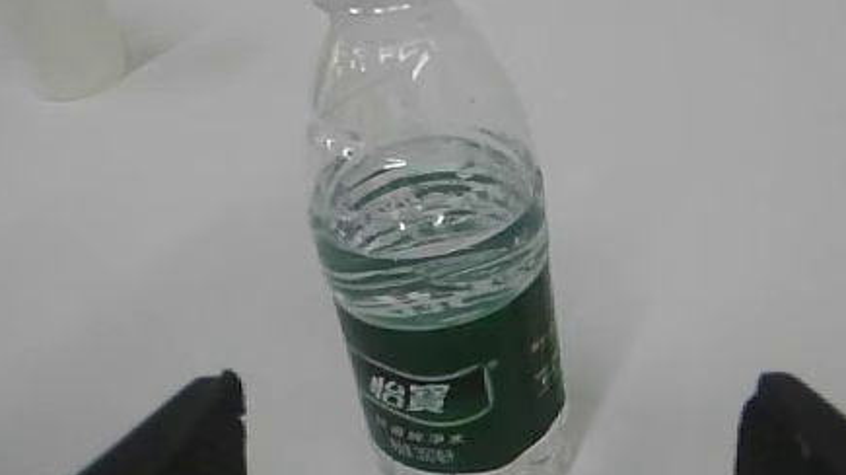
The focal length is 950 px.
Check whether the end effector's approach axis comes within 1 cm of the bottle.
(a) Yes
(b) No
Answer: b
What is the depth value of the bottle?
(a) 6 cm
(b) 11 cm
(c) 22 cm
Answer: c
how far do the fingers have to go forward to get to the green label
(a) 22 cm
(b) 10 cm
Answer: b
